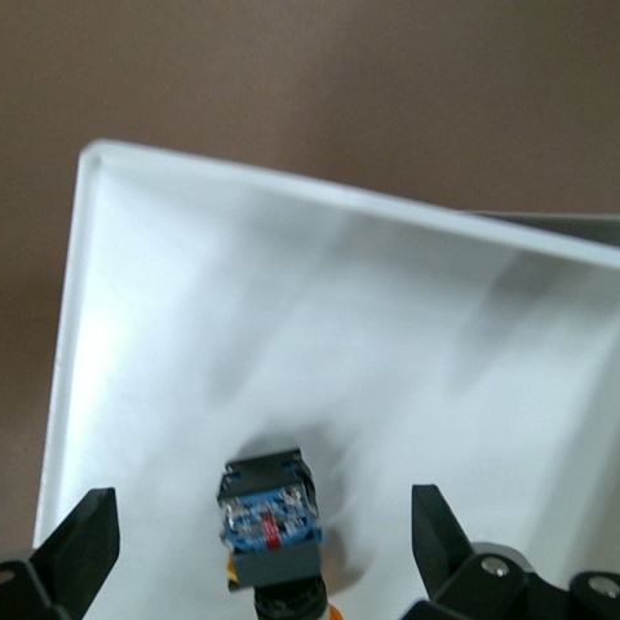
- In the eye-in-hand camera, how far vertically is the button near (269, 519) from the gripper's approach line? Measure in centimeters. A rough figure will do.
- down 3 centimeters
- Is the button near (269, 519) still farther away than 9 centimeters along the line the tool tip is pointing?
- no
